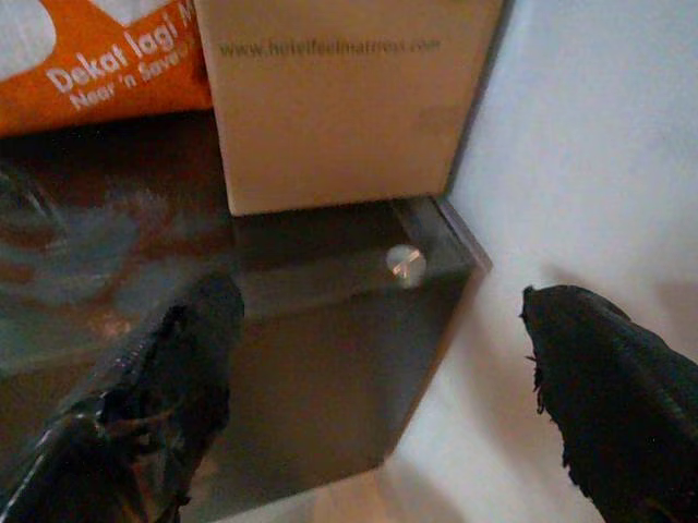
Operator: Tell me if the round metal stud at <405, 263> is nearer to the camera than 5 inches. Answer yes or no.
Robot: no
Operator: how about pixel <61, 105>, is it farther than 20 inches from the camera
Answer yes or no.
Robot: no
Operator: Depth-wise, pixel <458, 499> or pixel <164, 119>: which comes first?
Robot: pixel <164, 119>
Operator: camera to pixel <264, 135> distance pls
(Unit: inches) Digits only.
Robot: 10.9
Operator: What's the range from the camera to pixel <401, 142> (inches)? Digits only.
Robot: 12.1
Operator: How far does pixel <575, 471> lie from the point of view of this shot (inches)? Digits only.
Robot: 3.2
